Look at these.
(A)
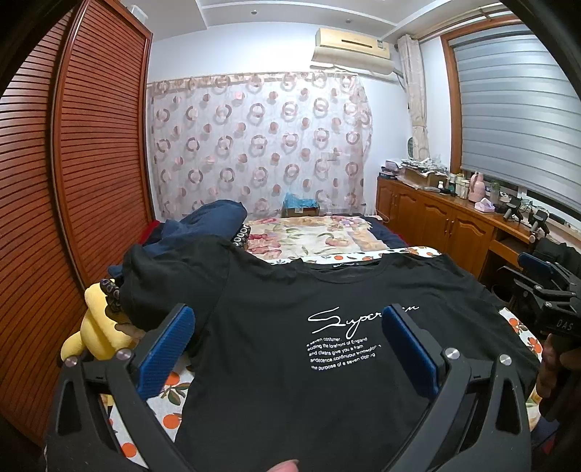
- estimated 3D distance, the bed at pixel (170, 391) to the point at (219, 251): 9.4 in
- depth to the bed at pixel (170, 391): 7.8 in
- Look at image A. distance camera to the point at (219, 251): 14.4 in
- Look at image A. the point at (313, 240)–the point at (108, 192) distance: 43.8 in
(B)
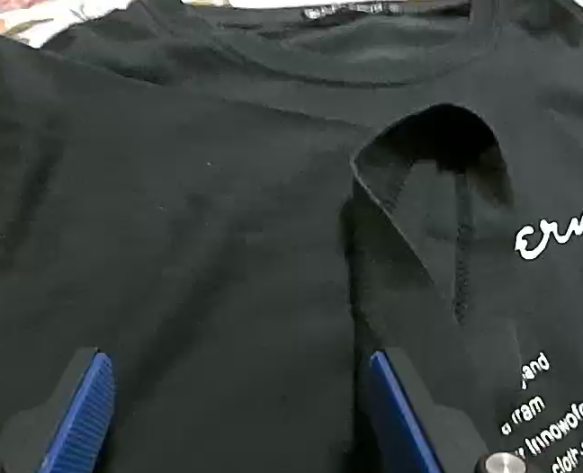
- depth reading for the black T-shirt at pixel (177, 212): 7.0 in
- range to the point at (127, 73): 8.5 in
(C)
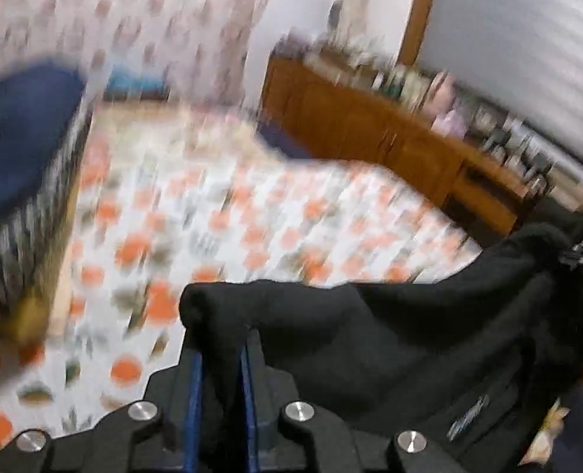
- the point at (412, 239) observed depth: 19.7 in
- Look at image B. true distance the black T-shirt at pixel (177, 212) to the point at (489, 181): 4.7 in
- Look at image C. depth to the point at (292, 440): 2.8 in
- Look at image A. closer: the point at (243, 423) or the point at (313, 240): The point at (243, 423)
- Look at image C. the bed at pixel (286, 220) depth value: 17.3 in
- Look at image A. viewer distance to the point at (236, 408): 7.2 in
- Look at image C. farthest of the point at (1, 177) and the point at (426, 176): The point at (426, 176)
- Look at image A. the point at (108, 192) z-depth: 28.9 in
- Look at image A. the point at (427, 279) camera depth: 15.3 in
